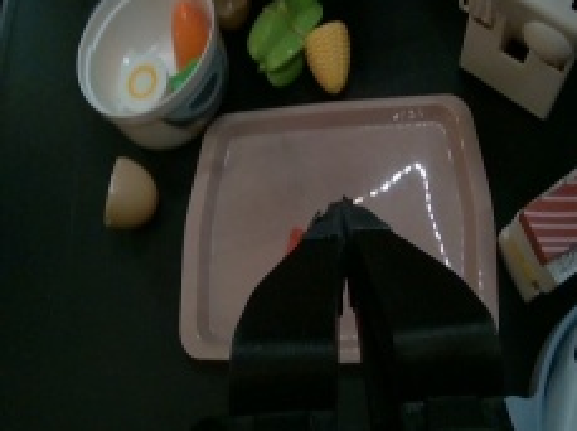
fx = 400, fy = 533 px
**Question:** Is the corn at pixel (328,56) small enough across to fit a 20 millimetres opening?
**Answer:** Nope.

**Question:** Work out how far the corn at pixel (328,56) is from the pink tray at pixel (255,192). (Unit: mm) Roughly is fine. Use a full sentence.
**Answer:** The segment joining the corn at pixel (328,56) and the pink tray at pixel (255,192) has a length of 98 millimetres.

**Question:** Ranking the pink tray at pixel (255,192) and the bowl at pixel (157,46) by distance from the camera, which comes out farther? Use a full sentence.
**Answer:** Between the pink tray at pixel (255,192) and the bowl at pixel (157,46), the object deeper in the scene is the bowl.

